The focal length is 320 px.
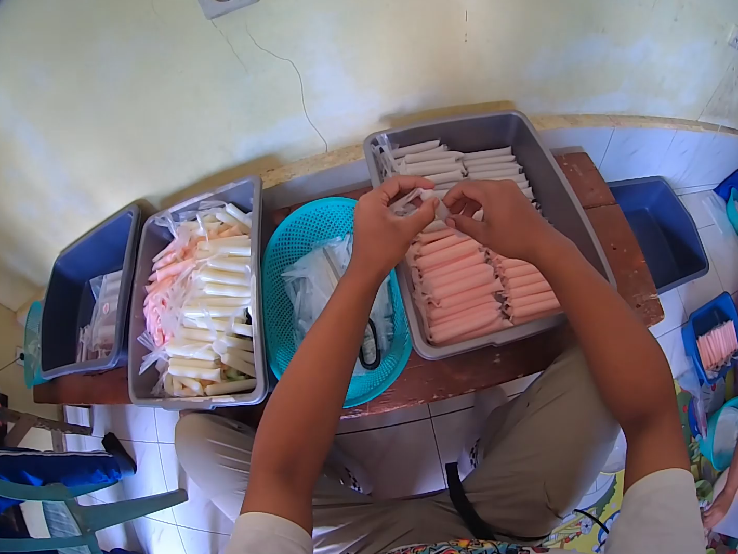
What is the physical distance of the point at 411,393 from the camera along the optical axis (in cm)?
47.5

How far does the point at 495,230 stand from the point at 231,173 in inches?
21.59

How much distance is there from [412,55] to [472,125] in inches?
6.57

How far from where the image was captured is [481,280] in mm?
464

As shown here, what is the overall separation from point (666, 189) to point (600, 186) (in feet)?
1.757

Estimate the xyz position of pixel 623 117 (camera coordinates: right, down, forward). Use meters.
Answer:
(0.638, -0.422, 0.543)

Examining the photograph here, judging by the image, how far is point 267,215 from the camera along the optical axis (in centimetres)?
66.3

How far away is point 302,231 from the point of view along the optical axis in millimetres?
532

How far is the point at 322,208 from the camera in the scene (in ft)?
1.712

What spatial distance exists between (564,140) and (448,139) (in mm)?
316

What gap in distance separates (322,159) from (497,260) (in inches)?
15.42

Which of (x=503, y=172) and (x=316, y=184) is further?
(x=316, y=184)

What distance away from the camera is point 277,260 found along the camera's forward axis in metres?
0.514

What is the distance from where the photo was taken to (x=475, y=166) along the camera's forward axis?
1.798 ft

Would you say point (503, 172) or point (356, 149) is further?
point (356, 149)

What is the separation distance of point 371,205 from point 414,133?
238 millimetres

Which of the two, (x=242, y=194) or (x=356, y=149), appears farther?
(x=356, y=149)

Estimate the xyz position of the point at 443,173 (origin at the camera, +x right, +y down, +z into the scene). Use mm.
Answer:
(123, -174, 503)

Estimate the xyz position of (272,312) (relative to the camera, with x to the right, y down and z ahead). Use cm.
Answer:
(-15.1, 5.4, 47.7)

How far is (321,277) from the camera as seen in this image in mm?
530

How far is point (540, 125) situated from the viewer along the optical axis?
22.53 inches
